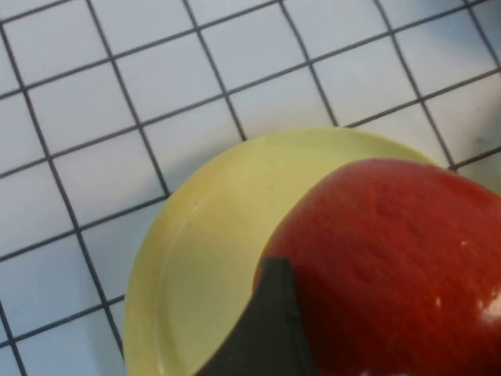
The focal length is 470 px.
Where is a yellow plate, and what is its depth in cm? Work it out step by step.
Pixel: (203, 251)
Opposite edges: (124, 335), (355, 130)
Size in pixels = sqrt((355 - 124)**2 + (335 - 130)**2) = 309 px
Physical size ~ 14.9 cm
Depth = focal length * physical size / size in pixels = 470 * 14.9 / 309 = 22.7 cm
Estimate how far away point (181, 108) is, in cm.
25.9
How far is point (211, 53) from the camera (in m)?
0.264
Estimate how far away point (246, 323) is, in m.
0.080
